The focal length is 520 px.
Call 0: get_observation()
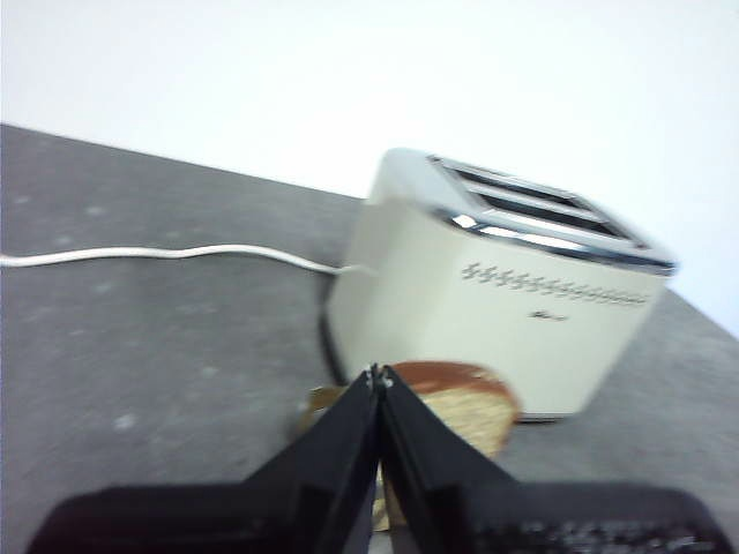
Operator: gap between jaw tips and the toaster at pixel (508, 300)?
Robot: 25.3 centimetres
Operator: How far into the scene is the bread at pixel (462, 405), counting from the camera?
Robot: 24.5 centimetres
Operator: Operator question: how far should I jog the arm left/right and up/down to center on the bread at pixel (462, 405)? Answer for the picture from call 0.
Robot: right 3.9 centimetres, then down 7.0 centimetres
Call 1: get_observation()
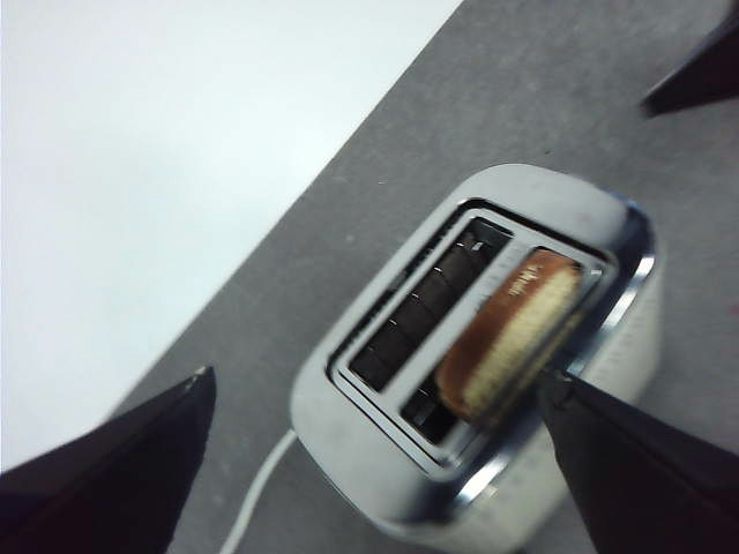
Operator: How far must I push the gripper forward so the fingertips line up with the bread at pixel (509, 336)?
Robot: 13.4 centimetres
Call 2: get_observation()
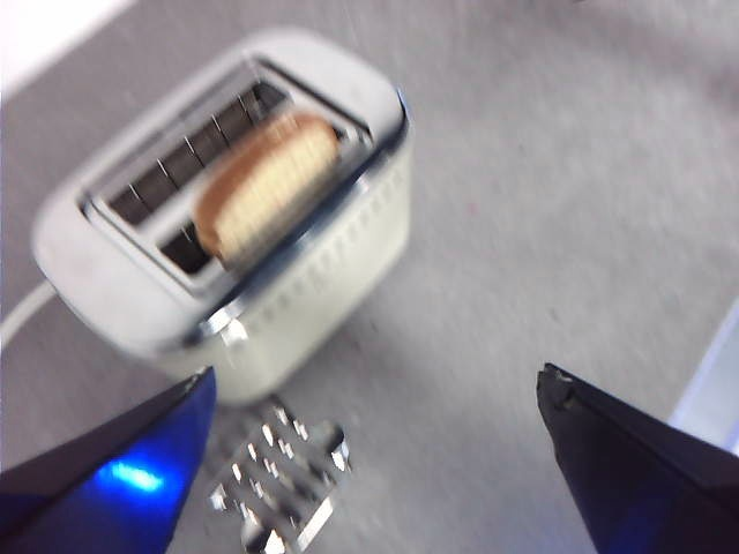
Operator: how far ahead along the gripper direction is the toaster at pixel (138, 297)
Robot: 17.4 centimetres
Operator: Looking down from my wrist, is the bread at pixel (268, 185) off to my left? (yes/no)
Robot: yes
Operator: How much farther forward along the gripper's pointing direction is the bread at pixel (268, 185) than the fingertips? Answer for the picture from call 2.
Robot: 18.7 centimetres
